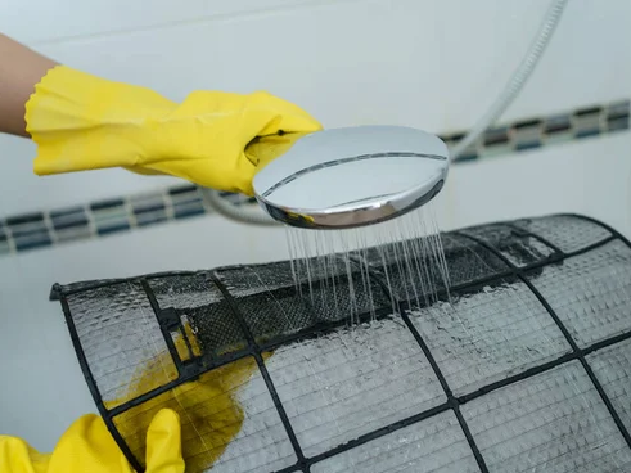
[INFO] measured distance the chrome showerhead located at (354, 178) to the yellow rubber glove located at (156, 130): 188 mm.
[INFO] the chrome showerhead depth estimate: 764 mm.
